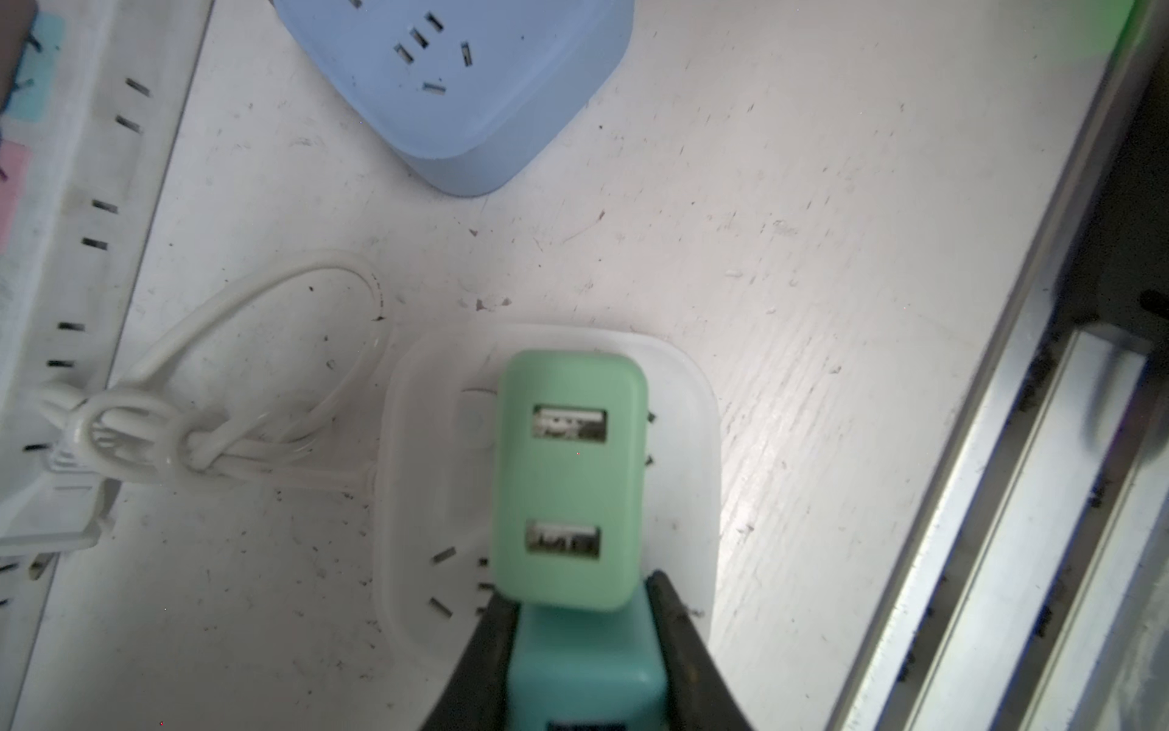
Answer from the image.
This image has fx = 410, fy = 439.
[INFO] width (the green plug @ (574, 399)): 26 millimetres
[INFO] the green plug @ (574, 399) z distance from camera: 70 millimetres
